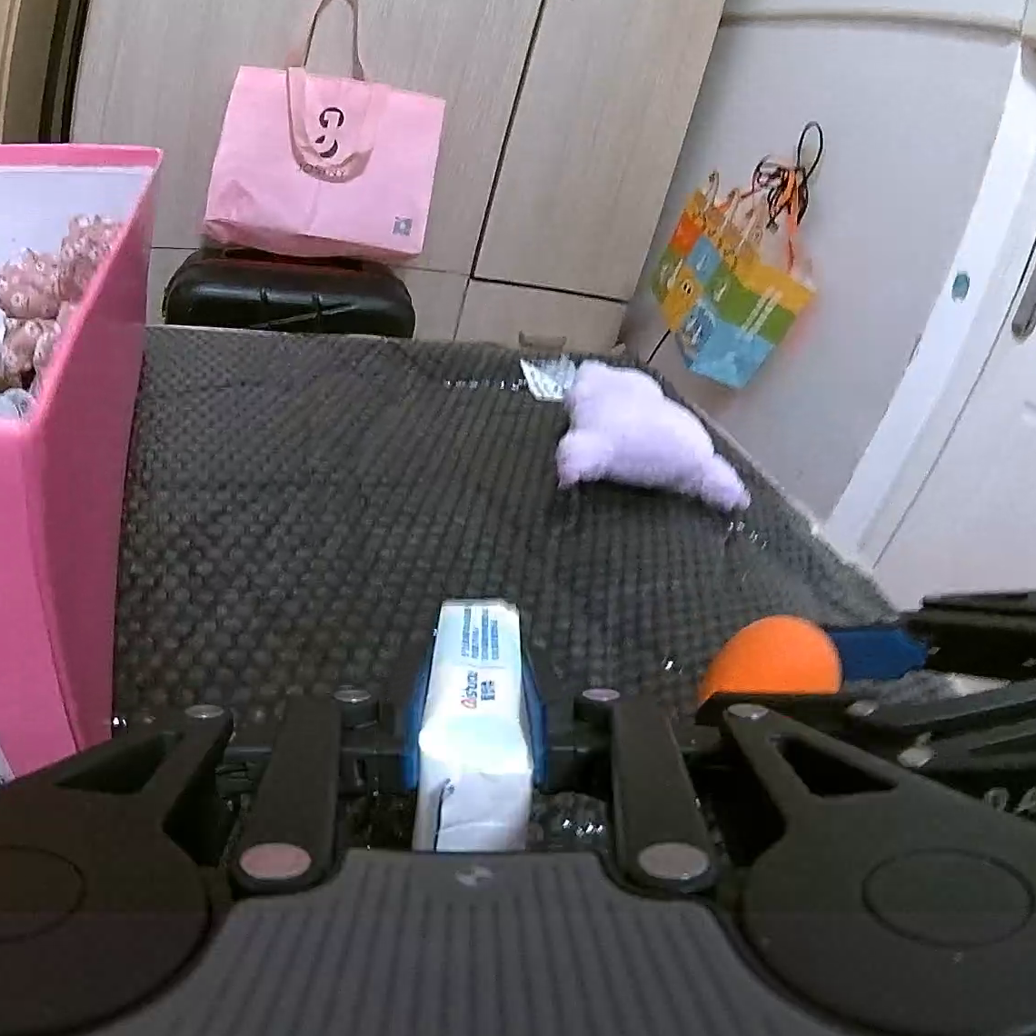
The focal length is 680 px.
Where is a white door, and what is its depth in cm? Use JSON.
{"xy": [1034, 310], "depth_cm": 63.3}
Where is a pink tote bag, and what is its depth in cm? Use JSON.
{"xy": [325, 174], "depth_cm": 84.0}
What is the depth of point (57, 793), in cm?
6.2
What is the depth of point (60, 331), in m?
0.213
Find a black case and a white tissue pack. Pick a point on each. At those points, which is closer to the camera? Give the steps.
Black case: pixel (289, 296), depth ≈ 85.0 cm
White tissue pack: pixel (475, 728), depth ≈ 10.3 cm
Compare the depths: 10.3 < 85.0
Closer to the camera: white tissue pack
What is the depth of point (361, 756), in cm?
9.4
